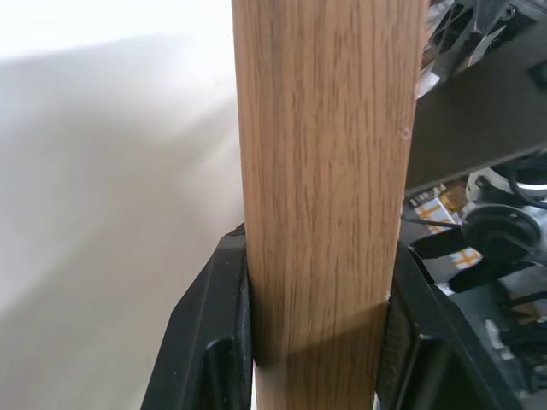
1. Camera-to-pixel (391, 246) range?
6.5 cm
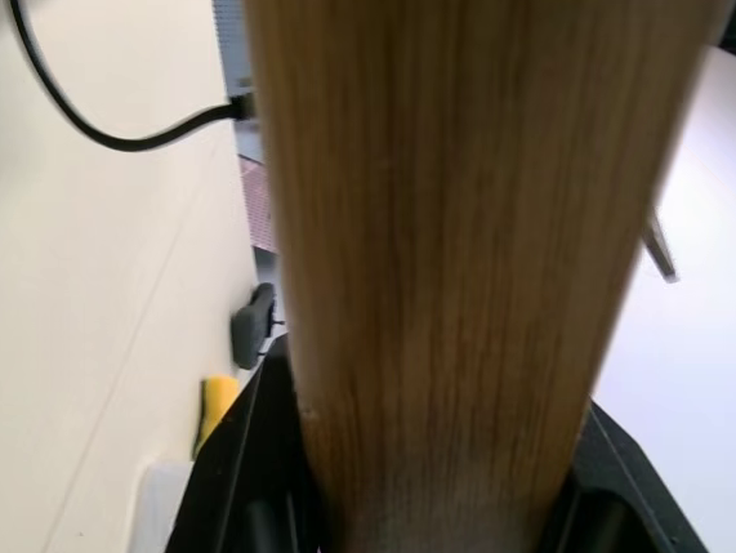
2. Camera-to-pixel (316, 426) range?
5.8 cm
